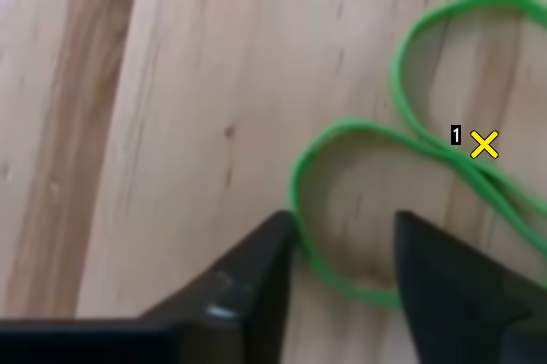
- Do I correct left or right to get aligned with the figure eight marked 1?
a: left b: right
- b: right
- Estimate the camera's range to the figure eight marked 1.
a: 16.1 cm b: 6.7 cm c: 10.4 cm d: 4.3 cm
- c: 10.4 cm
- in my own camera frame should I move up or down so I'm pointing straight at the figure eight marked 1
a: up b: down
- a: up
